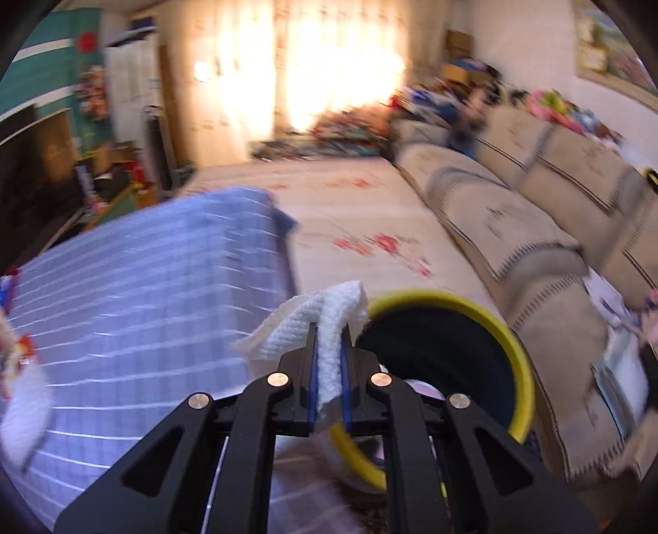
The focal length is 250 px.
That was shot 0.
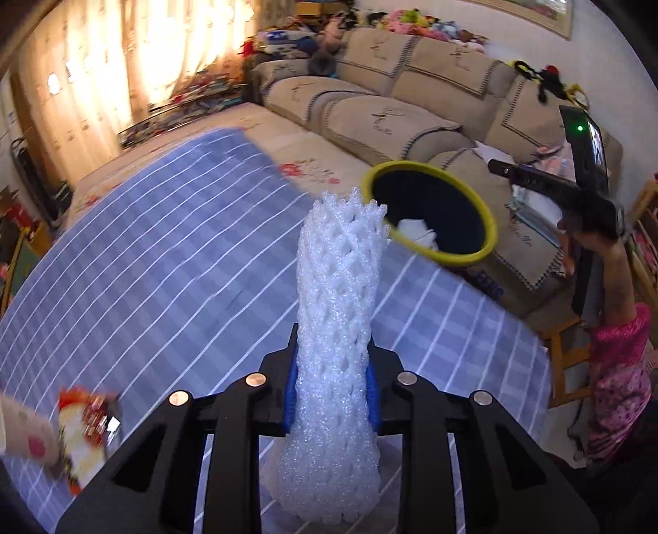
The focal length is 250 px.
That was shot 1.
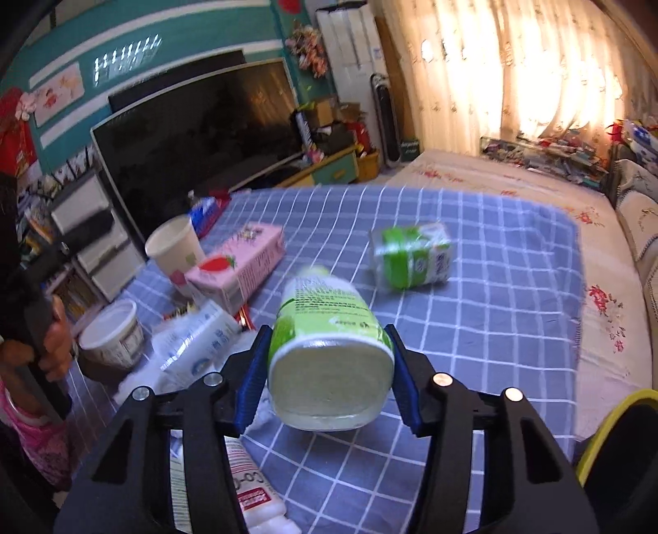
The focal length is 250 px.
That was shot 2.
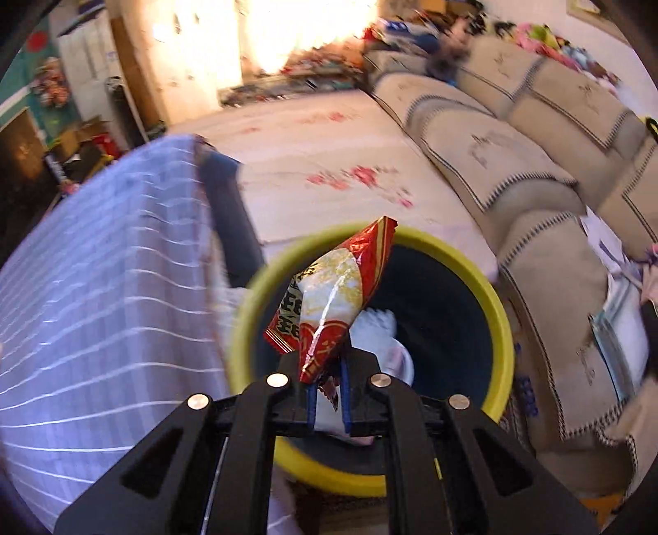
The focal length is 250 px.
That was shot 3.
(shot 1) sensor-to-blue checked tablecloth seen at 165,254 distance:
21 centimetres
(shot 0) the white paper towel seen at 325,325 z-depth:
11 centimetres
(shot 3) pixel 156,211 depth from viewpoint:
23 centimetres
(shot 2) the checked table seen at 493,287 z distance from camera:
19 centimetres
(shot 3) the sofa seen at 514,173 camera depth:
62 centimetres
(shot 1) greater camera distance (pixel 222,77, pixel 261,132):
pixel 222,77
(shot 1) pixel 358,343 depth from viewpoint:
10 centimetres
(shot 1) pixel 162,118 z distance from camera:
160 centimetres
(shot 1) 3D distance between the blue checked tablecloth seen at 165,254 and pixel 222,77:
255 centimetres
